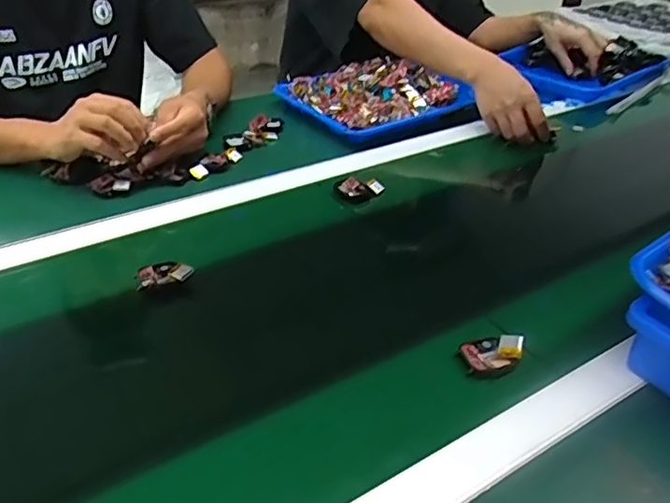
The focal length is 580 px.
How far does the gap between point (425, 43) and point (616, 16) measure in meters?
0.67

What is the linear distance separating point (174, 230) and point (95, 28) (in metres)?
0.40

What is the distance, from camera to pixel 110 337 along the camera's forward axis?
110.4 cm

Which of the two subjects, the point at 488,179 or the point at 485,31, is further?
the point at 485,31

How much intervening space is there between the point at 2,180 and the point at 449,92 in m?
0.66

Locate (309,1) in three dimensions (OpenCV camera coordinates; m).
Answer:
(-0.050, -0.489, 1.135)

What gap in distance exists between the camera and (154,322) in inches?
44.16

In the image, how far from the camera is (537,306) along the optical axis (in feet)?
1.86

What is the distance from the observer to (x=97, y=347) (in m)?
1.09

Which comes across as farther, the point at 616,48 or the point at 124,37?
the point at 616,48

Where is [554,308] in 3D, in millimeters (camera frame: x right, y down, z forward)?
(211, 55, 564)

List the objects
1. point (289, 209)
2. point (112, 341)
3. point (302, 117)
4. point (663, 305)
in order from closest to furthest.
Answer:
1. point (663, 305)
2. point (289, 209)
3. point (302, 117)
4. point (112, 341)

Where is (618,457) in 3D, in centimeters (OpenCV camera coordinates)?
(20.7, 15.1, 43.0)

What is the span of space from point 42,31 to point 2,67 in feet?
0.28

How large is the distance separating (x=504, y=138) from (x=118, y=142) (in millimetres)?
547

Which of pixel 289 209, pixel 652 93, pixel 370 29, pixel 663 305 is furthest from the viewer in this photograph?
pixel 652 93

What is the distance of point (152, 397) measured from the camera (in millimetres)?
1134

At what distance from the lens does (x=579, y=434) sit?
444 mm

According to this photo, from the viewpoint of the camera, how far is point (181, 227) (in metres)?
0.79

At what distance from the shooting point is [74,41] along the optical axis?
923mm

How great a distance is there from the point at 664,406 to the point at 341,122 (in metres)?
0.58

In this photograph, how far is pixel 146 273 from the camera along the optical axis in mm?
577

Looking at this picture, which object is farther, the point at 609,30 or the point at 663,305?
the point at 609,30
